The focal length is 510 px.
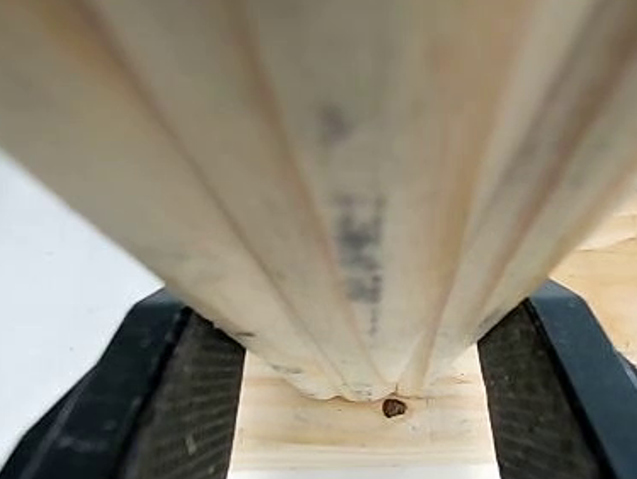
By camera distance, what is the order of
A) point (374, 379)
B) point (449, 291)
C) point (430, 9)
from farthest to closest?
point (374, 379) → point (449, 291) → point (430, 9)

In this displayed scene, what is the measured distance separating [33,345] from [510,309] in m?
0.174

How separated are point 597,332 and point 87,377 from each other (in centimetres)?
6.4

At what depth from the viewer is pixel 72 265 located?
204 mm

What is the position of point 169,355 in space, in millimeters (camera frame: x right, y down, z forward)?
(-18, 14, 65)

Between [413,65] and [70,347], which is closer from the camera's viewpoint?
[413,65]

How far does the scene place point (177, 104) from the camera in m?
0.047

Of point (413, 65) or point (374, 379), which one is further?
point (374, 379)

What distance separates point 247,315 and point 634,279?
0.170 meters

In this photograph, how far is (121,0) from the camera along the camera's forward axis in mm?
42

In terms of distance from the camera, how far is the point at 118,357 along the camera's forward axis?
0.065 metres

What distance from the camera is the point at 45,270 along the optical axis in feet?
0.666

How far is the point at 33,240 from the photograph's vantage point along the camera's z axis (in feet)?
0.686

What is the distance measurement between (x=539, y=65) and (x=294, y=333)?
0.048 metres

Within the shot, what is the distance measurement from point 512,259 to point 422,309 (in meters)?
0.014

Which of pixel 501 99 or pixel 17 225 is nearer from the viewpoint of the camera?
pixel 501 99

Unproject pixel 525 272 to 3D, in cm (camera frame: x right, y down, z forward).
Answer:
(2.6, 0.4, 6.3)

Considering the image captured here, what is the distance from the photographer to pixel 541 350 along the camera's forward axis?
63 mm

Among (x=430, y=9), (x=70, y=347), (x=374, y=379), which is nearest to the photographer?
(x=430, y=9)

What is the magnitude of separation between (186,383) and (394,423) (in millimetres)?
101

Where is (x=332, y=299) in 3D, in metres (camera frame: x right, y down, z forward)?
(0.002, 0.008, 0.065)

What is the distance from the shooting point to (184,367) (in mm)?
66

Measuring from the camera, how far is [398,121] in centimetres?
4.7
